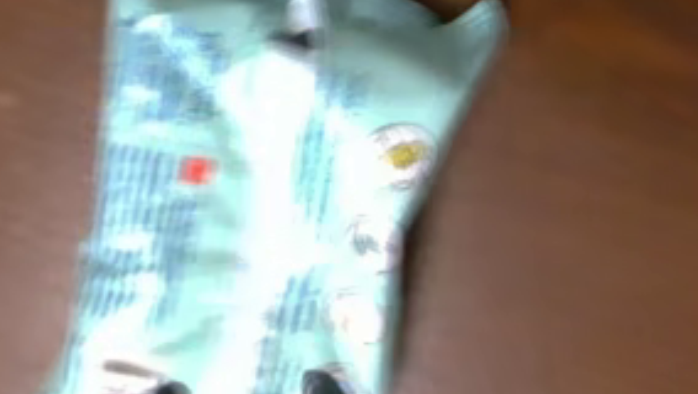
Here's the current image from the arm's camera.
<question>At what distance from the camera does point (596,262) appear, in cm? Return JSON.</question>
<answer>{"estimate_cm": 18}</answer>
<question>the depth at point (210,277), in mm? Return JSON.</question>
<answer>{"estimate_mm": 175}</answer>
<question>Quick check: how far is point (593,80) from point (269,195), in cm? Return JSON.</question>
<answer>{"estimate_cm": 7}</answer>
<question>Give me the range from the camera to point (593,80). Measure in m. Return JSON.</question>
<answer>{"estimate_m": 0.17}</answer>
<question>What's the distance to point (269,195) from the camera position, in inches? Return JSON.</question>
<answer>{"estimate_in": 7}</answer>
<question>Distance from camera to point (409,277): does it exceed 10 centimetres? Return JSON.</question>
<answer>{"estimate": true}</answer>
